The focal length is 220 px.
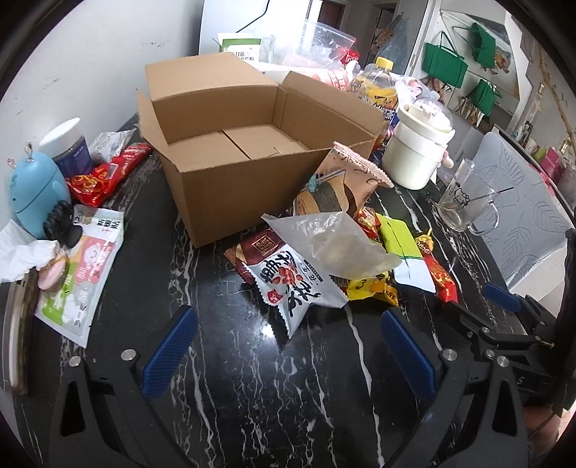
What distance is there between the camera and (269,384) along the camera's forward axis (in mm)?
141

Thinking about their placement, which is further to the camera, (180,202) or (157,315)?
(180,202)

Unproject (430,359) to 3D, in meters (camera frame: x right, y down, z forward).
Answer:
(0.053, 0.043, 0.060)

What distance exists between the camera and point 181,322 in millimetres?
88

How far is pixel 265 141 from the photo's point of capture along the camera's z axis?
1.134 ft

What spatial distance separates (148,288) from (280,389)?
0.458 feet

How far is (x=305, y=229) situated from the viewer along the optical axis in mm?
129

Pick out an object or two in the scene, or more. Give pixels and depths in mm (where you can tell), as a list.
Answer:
- jar [67,148]
- clear bag [335,245]
- brown upright bag [338,187]: 189 mm
- green-white pouch [83,274]
- black marble table [234,378]: 139 mm
- blue figurine [36,194]

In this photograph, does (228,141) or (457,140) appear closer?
(228,141)

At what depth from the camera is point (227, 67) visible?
337mm

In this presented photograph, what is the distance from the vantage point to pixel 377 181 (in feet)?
0.558

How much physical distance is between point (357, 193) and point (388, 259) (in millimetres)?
64

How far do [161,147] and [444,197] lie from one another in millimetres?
400

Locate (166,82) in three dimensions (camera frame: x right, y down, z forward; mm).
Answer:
(-210, -283, 267)

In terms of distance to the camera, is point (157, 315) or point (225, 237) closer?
point (157, 315)

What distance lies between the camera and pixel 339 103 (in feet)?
0.881

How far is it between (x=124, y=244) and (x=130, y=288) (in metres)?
0.055

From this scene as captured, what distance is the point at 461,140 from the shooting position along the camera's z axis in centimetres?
139.7
